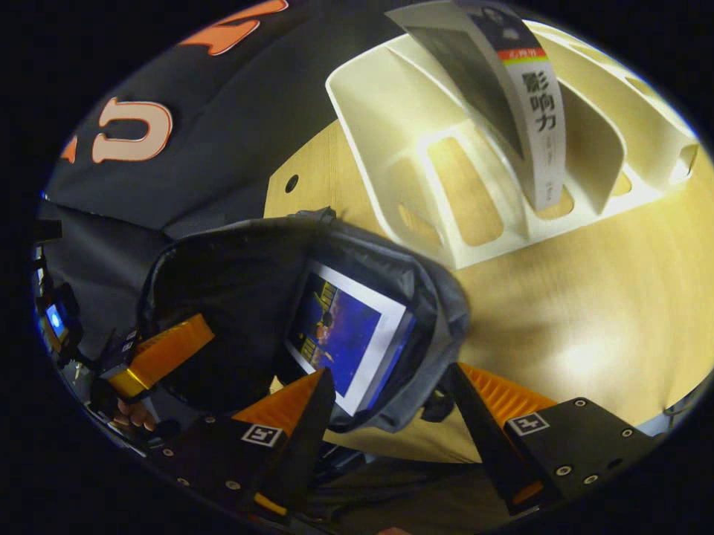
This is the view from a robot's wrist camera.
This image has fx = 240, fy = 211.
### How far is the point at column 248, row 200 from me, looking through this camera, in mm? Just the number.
807

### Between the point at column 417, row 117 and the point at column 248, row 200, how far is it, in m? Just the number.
0.741

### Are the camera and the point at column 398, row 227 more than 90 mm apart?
Yes.

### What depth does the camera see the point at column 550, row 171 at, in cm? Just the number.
11.9

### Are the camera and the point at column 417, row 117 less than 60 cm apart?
Yes.

